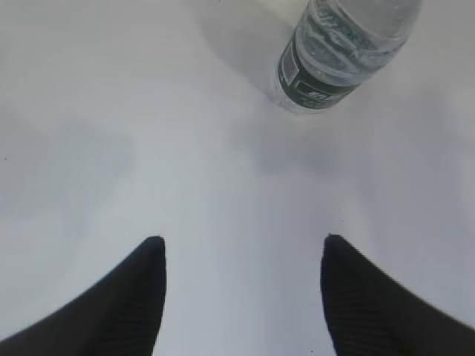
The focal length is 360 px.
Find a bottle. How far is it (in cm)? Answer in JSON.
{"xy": [344, 40], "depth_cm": 18.7}
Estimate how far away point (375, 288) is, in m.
0.085
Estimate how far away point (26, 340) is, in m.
0.066
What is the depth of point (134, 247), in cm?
27.3
